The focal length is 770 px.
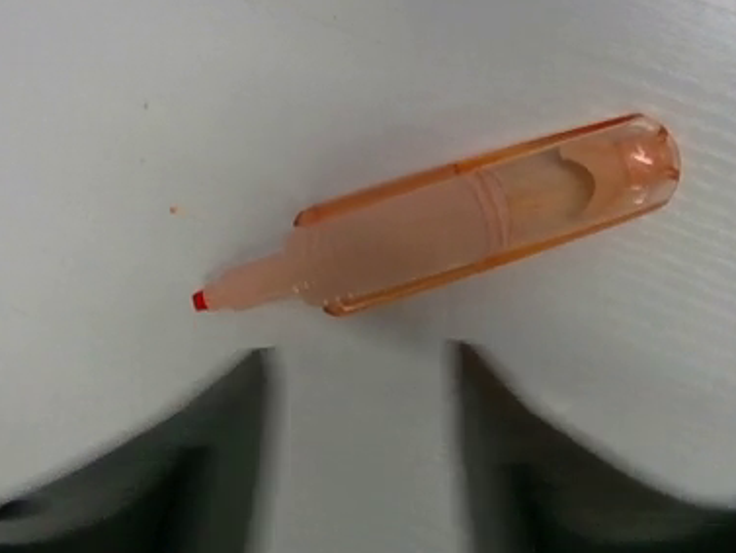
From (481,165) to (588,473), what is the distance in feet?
0.317

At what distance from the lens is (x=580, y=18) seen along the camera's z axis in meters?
0.160

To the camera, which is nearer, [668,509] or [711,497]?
[668,509]

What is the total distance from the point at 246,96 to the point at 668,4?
9.7cm

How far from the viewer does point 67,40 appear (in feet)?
0.646

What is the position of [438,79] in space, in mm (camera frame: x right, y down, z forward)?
(16, -44, 172)

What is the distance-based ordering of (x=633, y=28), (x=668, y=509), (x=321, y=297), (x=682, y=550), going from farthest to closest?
(x=321, y=297), (x=633, y=28), (x=668, y=509), (x=682, y=550)

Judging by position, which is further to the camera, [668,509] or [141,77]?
[141,77]

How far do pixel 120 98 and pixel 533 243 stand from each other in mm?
110

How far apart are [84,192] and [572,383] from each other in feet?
0.438

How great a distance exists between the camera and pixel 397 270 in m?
0.177

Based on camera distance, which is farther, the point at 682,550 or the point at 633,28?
the point at 633,28

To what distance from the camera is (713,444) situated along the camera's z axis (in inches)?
6.68

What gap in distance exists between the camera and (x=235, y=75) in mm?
185

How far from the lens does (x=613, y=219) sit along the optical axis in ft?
0.533

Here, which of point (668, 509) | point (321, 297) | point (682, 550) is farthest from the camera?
point (321, 297)

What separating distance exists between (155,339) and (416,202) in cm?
8.3

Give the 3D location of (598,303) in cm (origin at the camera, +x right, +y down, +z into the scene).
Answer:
(5.1, 0.6, 17.1)

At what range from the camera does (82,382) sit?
217 mm

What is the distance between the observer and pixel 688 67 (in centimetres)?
15.6

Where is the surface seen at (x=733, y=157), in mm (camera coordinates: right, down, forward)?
(76, -25, 157)

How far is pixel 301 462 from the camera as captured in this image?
0.202 metres

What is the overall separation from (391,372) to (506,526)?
111 mm
